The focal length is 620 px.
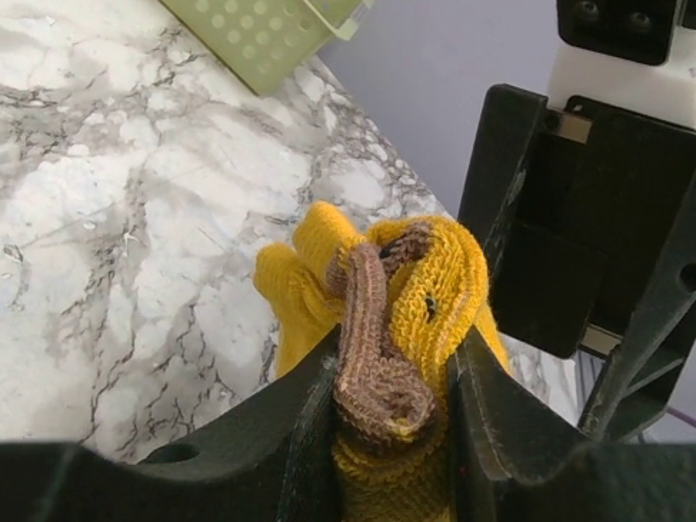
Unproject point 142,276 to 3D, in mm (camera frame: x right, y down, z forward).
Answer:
(-95, 7, 305)

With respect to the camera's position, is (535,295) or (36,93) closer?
(535,295)

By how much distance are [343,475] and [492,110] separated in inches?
5.98

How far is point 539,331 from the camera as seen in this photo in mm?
242

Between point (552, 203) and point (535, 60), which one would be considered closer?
point (552, 203)

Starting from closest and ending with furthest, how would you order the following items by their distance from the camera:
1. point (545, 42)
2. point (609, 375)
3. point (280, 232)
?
point (609, 375), point (280, 232), point (545, 42)

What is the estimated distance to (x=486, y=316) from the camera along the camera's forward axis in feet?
0.463

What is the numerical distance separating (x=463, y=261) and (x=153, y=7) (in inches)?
15.94

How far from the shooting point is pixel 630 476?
1.23 inches

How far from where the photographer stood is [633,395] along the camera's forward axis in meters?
0.211

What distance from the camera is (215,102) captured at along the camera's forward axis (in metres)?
0.447

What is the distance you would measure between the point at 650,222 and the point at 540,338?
6.4 cm

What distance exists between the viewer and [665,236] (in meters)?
0.207

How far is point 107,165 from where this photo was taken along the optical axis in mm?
332

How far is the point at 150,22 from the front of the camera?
1.459 feet

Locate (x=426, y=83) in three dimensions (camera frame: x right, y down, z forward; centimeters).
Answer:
(8.8, -19.6, 67.8)

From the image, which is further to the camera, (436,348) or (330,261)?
(330,261)

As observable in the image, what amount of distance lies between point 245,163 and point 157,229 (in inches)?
4.50

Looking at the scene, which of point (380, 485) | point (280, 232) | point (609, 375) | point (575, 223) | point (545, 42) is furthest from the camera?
point (545, 42)

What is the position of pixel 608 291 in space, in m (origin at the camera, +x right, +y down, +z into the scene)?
(0.099, 0.011, 0.224)

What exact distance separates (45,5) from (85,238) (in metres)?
0.162

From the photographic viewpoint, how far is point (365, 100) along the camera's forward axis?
0.701 metres

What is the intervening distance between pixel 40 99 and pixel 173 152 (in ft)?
0.245
